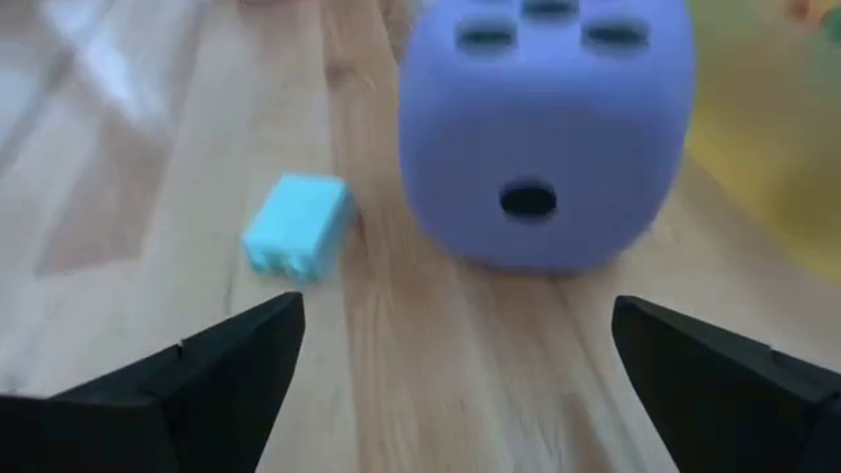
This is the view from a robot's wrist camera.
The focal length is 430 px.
Q1. Pick the nearer of the die located at [547, 83] and the blue block.
A1. die

Q2. How wide must the gripper open to fit around the blue block? Measure in cm. Number only.
A2. 3.6

